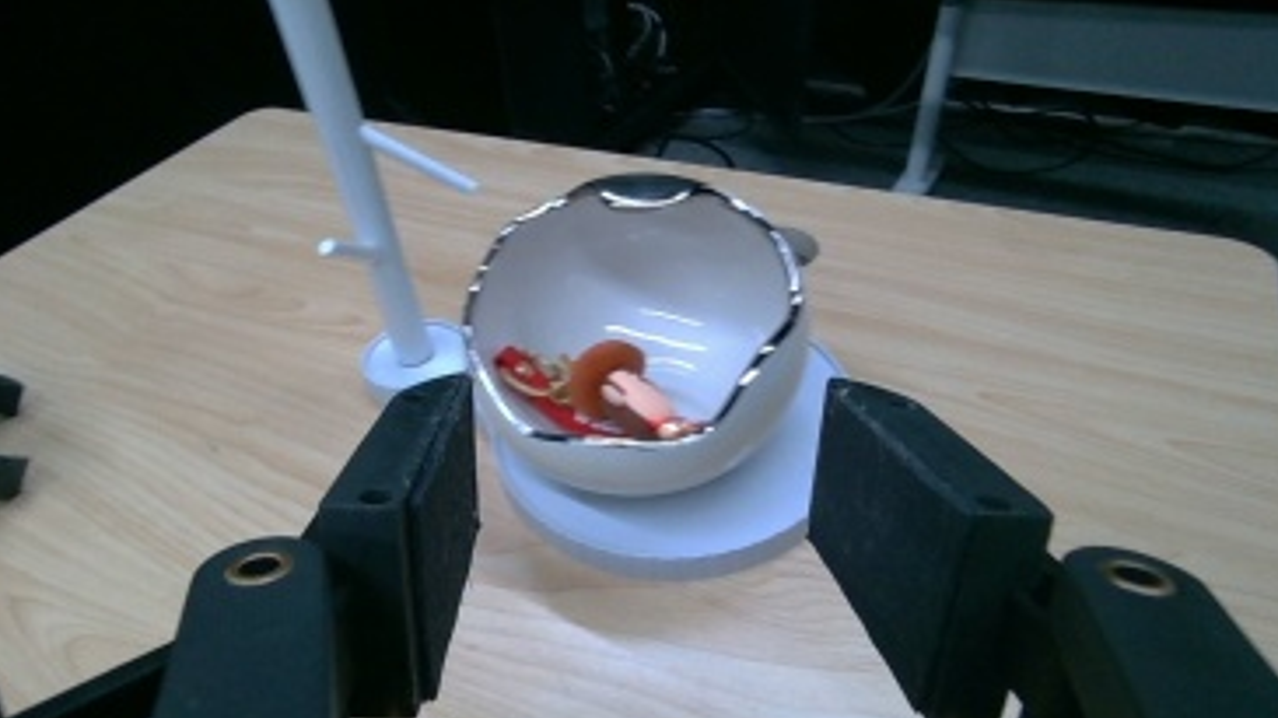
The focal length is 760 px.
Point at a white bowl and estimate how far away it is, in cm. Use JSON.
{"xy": [642, 260], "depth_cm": 35.5}
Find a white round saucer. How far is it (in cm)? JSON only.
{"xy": [695, 534], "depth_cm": 30.5}
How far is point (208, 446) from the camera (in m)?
0.40
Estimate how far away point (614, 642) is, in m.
0.29
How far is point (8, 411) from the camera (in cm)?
43.0
